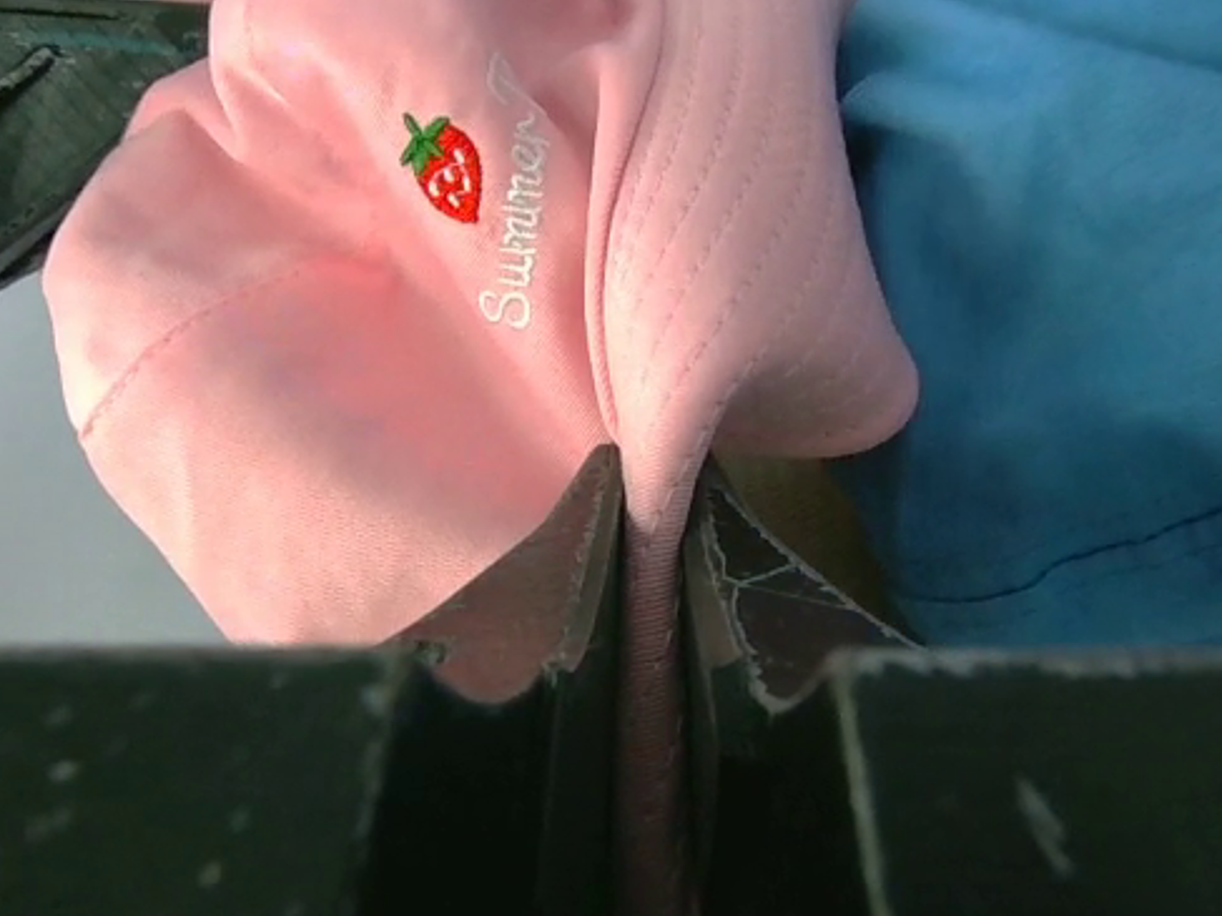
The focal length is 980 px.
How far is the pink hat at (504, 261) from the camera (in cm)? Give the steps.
Actual span ≈ 12.7 cm
Edge pixels: (48, 264), (869, 260)
Span in pixels = √((869 - 48)² + (264 - 260)²) = 821 px
Depth = focal length × actual span / span in pixels = 980 × 12.7 / 821 = 15.2 cm
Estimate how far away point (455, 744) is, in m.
0.041
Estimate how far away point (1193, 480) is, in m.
0.127
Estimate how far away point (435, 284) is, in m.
0.154
